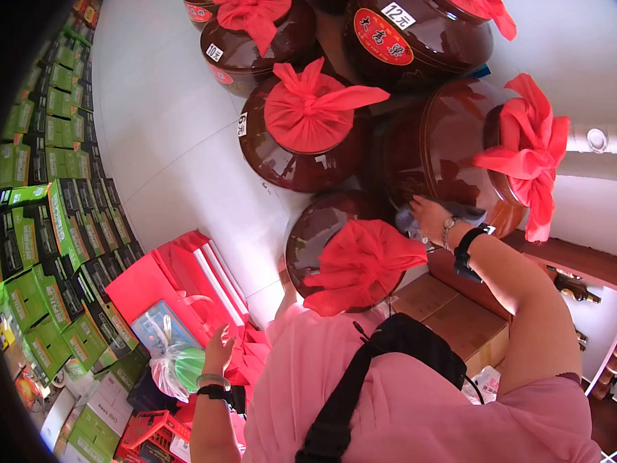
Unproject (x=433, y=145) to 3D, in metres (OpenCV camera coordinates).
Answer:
(0.417, -0.306, 0.699)

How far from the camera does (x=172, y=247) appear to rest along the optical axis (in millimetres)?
813

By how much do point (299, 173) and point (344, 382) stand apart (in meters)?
0.658

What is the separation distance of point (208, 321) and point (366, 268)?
2.038ft

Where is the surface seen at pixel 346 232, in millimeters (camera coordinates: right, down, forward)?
(97, 2, 598)

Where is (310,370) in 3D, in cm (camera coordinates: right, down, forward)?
(-0.4, 20.8, 31.5)

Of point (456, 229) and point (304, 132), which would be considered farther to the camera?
point (304, 132)

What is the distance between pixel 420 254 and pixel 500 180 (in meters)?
0.317

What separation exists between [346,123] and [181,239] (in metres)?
0.800

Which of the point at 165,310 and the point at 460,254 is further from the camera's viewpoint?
the point at 165,310

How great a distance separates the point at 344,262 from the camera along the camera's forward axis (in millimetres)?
598

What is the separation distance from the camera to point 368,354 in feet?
1.481

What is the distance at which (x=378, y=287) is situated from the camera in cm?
63.8

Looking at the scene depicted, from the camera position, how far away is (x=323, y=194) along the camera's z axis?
30.89 inches

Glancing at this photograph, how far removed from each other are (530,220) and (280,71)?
683 mm

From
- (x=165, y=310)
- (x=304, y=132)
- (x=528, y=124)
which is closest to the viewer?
(x=528, y=124)

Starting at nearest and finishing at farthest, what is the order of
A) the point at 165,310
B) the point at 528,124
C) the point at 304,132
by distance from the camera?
the point at 528,124 < the point at 304,132 < the point at 165,310

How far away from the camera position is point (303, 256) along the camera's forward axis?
0.857 m

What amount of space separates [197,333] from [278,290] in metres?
0.523

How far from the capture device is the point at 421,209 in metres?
0.461

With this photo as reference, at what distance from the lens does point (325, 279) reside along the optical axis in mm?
605

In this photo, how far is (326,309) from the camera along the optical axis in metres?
0.641

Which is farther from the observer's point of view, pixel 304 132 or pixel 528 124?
pixel 304 132
